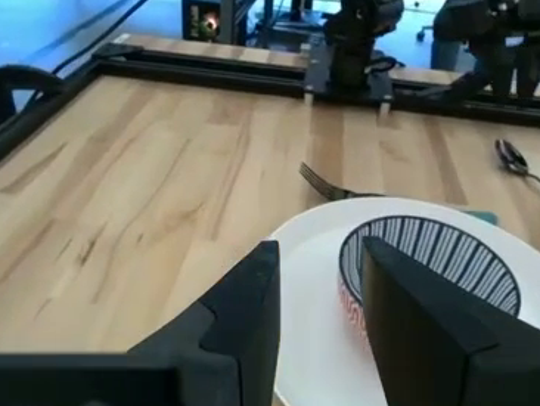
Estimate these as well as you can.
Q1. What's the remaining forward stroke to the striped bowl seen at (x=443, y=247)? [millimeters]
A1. 228

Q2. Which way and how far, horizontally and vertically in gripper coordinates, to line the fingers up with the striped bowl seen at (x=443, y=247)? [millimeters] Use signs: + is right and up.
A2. (+119, -119)

